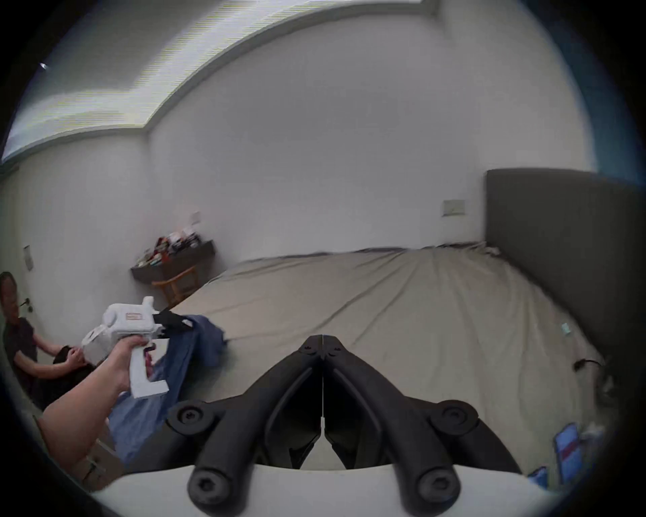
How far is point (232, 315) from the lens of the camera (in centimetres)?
79.0

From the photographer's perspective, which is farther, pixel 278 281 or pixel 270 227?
pixel 270 227

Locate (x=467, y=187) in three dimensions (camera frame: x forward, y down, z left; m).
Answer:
(0.959, -0.463, -0.941)

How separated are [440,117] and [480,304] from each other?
111.4 cm

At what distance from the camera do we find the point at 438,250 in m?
1.081

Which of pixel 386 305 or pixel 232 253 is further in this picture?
pixel 232 253

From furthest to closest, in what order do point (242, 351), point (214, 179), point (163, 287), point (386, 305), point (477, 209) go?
point (214, 179) → point (163, 287) → point (477, 209) → point (386, 305) → point (242, 351)

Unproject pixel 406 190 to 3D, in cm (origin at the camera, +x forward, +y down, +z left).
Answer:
(108.7, -43.2, -53.3)

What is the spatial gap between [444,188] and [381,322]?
3.185 ft

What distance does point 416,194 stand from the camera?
3.544 feet

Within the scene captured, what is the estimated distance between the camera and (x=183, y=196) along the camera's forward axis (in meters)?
1.536

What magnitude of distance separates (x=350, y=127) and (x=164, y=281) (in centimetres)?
173.9

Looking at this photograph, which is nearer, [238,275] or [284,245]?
[238,275]

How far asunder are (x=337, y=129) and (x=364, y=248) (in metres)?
0.821

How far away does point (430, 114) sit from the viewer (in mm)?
848

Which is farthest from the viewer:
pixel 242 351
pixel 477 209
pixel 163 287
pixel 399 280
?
pixel 163 287

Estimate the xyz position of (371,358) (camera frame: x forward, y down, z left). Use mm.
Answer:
(475, 278, -136)

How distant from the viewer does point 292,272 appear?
3.793 feet

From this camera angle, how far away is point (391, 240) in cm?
123.4

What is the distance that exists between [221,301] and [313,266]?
23.25 inches

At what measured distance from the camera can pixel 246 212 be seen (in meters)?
1.426

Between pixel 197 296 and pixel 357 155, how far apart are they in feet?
4.476

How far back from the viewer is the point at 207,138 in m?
1.263
